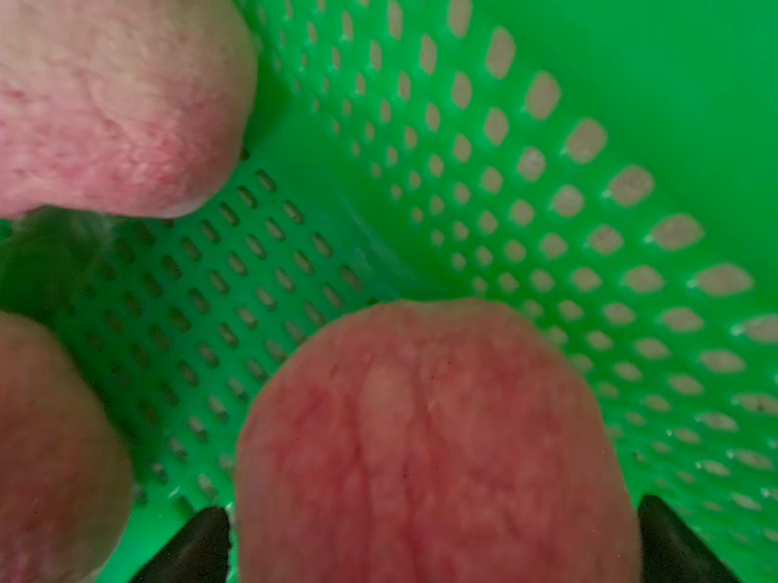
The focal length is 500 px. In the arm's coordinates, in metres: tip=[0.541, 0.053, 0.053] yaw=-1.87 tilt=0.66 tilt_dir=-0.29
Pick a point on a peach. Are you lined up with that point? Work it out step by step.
Peach: pixel (435, 476)
Spot straight below the gripper: (424, 535)
Gap right in the picture: about 0.001 m
Gap up in the picture: about 0.016 m
Picture right, in the arm's axes = (cos(yaw), sin(yaw)) = (cos(-1.87), sin(-1.87)) = (-0.295, -0.956)
Picture up, in the arm's axes = (-sin(yaw), cos(yaw)) = (0.956, -0.295)
Move = gap right * picture right + gap up * picture up = 0.001 * (-0.295, -0.956) + 0.016 * (0.956, -0.295) = (0.015, -0.006) m
Target = tip + move = (0.541, 0.053) + (0.015, -0.006) = (0.556, 0.047) m
Length of the move = sqrt(0.015^2 + (-0.006)^2) = 0.016 m
Lined up (within 0.02 m)? 0.016 < 0.02, so yes
